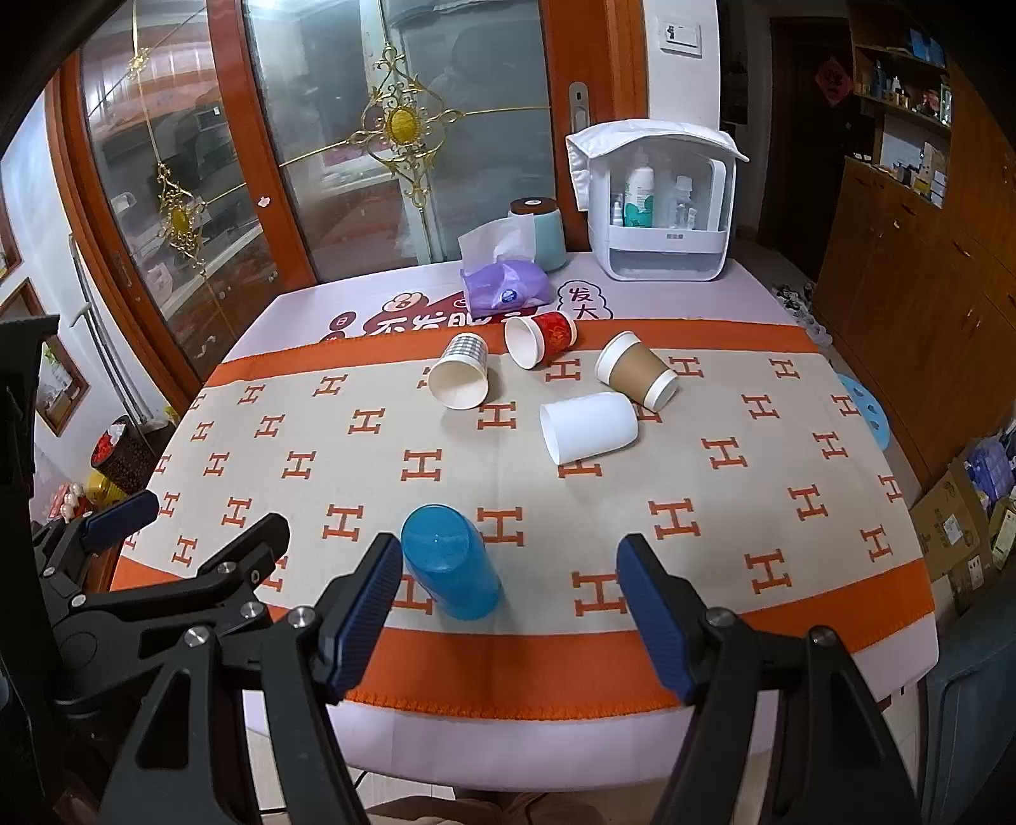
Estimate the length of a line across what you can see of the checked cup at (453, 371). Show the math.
Physical span ≈ 7.0 cm
Endpoints: (429, 371), (487, 371)
Span in the image = 487 − 429 = 58 px
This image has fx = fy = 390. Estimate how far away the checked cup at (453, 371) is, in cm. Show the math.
Distance from the camera = focal length × physical span / span in the image = 390 × 7.0 / 58 = 47.1 cm
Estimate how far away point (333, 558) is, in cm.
36.5
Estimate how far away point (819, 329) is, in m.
1.621
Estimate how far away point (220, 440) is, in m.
0.503
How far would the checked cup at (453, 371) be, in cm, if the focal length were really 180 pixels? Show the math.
Distance from the camera = focal length × physical span / span in the image = 180 × 7.0 / 58 = 21.7 cm
